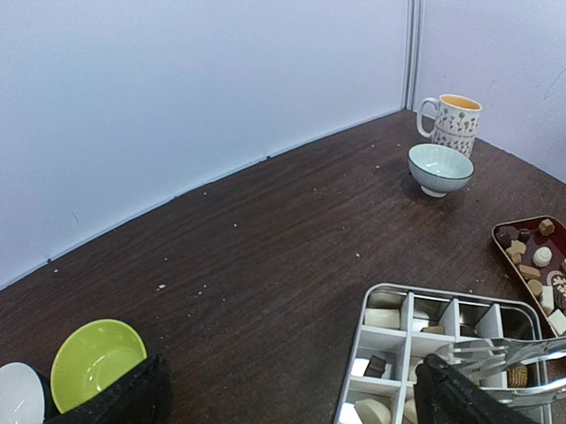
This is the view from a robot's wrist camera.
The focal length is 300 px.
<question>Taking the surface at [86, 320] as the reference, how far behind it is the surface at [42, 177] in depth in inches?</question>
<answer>1.8</answer>
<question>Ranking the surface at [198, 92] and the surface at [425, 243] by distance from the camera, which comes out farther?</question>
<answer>surface at [198, 92]</answer>
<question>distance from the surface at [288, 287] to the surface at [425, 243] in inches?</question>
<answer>7.6</answer>
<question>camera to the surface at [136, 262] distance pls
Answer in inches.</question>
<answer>15.1</answer>
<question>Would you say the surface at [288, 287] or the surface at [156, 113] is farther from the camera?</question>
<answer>surface at [156, 113]</answer>
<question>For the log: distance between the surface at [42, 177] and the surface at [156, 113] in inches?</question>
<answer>8.5</answer>
